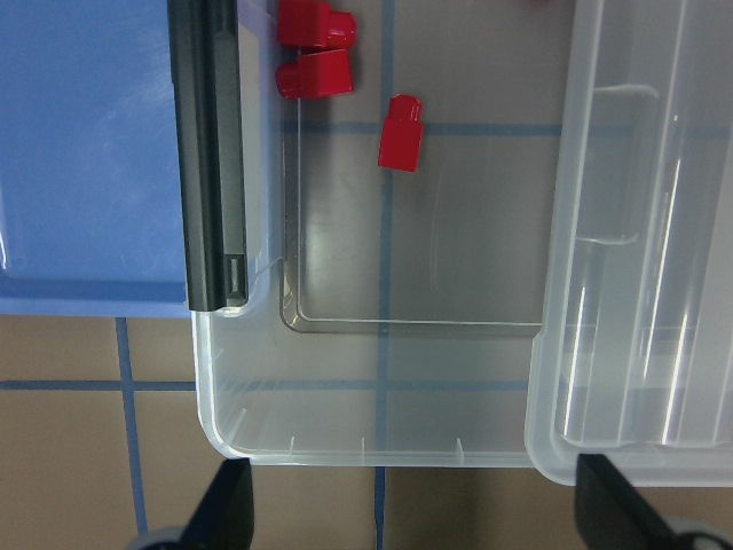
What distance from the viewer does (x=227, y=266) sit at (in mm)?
301

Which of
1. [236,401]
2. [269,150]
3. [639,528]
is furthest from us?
[269,150]

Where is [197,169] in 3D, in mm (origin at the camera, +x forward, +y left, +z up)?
(282, 91, 57)

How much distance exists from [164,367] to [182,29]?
32.8cm

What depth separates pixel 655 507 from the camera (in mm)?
552

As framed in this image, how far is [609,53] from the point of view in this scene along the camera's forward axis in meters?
0.44

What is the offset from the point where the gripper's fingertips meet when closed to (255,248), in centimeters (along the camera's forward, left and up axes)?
(19.8, 8.9, 7.7)

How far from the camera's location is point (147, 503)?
1.756 feet

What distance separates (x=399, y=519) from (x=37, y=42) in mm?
543

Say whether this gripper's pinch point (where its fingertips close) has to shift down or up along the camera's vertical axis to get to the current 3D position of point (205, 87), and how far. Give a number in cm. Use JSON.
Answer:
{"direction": "up", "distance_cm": 15.6}

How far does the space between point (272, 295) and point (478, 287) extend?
0.18 metres

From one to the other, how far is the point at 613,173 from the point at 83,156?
1.487 ft

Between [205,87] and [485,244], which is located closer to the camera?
[205,87]

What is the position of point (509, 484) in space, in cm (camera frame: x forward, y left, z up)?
(54.0, -14.2, -21.0)

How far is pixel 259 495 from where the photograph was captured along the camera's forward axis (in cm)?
53.7

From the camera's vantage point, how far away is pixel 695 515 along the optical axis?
556 millimetres

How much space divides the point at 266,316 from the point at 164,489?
0.772ft

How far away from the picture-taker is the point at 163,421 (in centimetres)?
51.3

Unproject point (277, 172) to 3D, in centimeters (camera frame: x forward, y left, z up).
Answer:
(44.6, 7.7, 8.8)

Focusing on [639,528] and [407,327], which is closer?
[639,528]

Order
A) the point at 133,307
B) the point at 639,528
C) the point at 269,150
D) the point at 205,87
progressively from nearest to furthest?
the point at 639,528
the point at 205,87
the point at 269,150
the point at 133,307

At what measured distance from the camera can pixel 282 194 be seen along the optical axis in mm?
456

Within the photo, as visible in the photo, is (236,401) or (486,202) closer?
(236,401)

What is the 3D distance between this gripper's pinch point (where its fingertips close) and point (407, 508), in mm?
424

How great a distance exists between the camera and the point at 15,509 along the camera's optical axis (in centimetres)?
53.3

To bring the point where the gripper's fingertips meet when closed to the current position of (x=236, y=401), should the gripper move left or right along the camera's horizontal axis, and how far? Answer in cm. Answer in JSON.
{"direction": "left", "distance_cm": 10.0}

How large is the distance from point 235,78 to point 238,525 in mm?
225
